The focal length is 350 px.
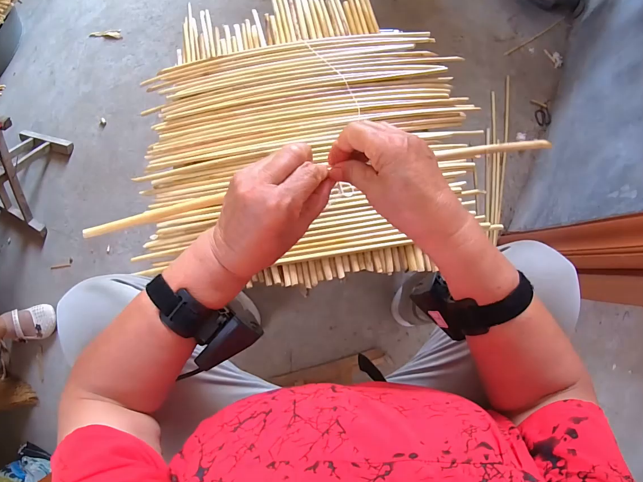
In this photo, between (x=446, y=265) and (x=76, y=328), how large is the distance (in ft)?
1.231

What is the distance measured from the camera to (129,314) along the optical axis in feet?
0.875

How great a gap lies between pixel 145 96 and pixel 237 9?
35.0 cm

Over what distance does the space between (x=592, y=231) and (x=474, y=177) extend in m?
0.374

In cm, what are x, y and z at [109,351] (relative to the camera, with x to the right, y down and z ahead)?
(-18.4, 9.6, 24.9)

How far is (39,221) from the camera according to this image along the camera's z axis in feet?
2.469

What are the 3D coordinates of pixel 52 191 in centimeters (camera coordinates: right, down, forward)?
(-77.9, -14.3, 77.2)

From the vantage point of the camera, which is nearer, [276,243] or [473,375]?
[276,243]

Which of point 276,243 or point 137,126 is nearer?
point 276,243

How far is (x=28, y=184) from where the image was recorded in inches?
30.35

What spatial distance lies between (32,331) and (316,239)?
85.8cm

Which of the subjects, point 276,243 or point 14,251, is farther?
point 14,251

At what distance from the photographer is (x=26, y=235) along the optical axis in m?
0.750

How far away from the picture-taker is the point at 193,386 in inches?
14.38

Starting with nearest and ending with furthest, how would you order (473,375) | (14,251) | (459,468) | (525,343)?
(459,468) → (525,343) → (473,375) → (14,251)

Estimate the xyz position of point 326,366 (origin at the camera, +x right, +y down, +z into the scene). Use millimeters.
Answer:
(12, 283, 751)

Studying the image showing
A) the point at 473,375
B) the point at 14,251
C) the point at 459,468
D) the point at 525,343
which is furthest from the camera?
the point at 14,251

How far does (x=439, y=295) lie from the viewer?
303 mm

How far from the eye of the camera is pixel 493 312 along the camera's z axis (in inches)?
9.81

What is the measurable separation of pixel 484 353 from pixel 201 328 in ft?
0.817

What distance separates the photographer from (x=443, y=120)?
0.524 meters

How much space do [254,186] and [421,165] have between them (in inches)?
4.77

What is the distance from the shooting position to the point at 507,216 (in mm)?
765
